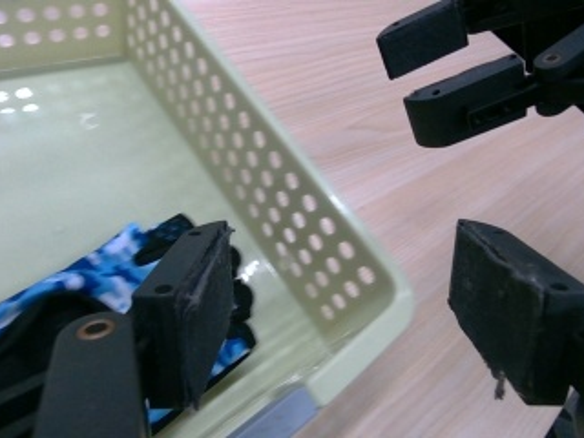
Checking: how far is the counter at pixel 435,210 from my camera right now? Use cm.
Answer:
Around 32.2 centimeters.
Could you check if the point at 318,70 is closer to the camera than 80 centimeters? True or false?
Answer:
True.
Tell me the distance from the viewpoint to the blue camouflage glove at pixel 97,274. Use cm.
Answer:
Around 18.8 centimeters.
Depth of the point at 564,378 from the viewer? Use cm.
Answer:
Around 6.8 centimeters.
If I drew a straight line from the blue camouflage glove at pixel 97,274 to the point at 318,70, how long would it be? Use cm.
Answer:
Around 28.2 centimeters.
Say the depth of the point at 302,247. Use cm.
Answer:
Around 21.5 centimeters.
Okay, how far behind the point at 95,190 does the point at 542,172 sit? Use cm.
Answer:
Around 15.4 centimeters.
